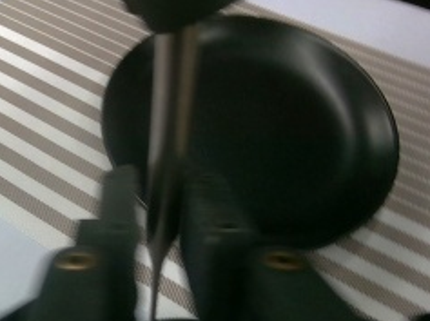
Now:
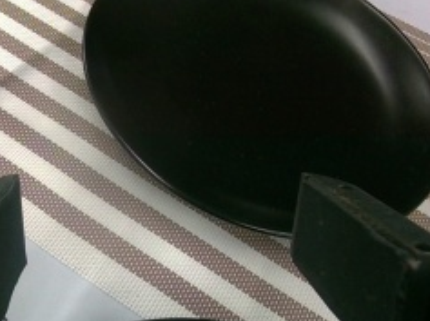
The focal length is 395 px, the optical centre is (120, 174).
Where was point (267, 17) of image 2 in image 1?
[249, 67]
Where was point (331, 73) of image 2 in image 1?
[304, 110]
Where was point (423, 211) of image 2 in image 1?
[384, 220]
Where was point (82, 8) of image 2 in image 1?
[101, 79]
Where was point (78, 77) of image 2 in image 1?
[97, 136]
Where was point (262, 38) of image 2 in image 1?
[245, 87]
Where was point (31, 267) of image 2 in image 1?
hidden
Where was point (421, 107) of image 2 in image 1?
[377, 135]
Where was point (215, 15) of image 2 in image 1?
[205, 72]
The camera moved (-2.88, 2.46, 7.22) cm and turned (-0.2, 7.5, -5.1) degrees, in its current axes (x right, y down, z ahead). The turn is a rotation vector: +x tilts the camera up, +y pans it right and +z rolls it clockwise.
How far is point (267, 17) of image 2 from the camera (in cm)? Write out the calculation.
Same point in image 1: (249, 67)
Lens distortion: small
With the camera's turn undone = (249, 67) rotated by (0.2, -7.5, 5.1) degrees = (203, 78)
Shift in x = 203 - 267 = -64 px
Pixels from centre = 203 - 120 = 83 px
Depth = (focal length * move right - pixels from centre * move ahead) / shift = (395 * (-2.88) - 83 * 7.22) / (-64) = (-1137.6 - 599.26) / (-64) = -1736.86 / (-64) = 27.1 cm
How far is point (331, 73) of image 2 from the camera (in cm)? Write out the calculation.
Same point in image 1: (304, 110)
Lens distortion: small
With the camera's turn undone = (304, 110) rotated by (0.2, -7.5, 5.1) degrees = (249, 125)
Shift in x = 249 - 331 = -82 px
Pixels from centre = 249 - 120 = 129 px
Depth = (focal length * move right - pixels from centre * move ahead) / shift = (395 * (-2.88) - 129 * 7.22) / (-82) = (-1137.6 - 931.38) / (-82) = -2068.98 / (-82) = 25.2 cm
